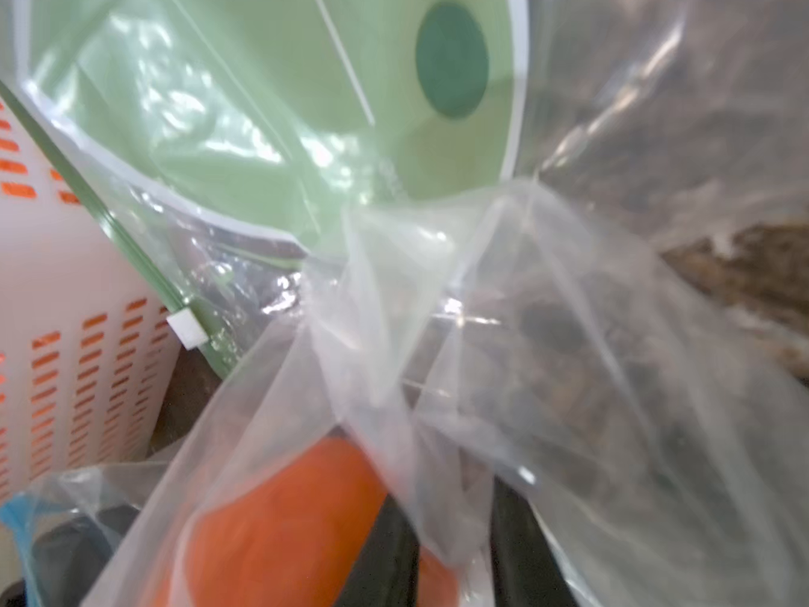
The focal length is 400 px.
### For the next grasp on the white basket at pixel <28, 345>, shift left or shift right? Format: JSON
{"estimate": "left"}

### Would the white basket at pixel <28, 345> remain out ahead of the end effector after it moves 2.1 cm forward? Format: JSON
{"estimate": true}

